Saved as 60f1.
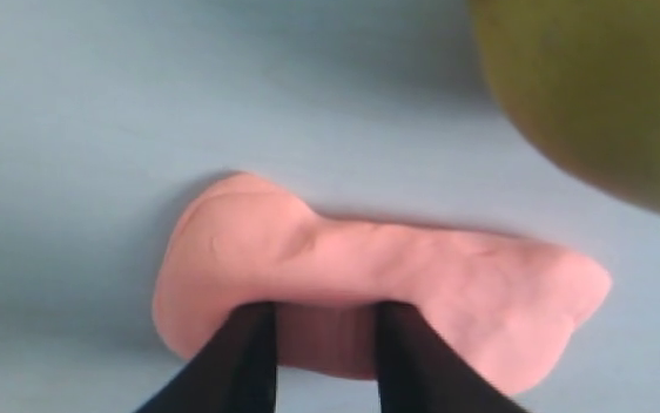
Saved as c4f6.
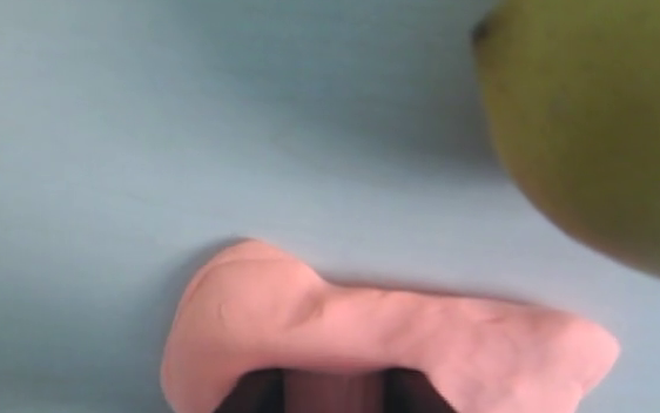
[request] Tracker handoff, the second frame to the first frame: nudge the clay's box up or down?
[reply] Up.
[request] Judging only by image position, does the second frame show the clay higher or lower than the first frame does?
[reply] Lower.
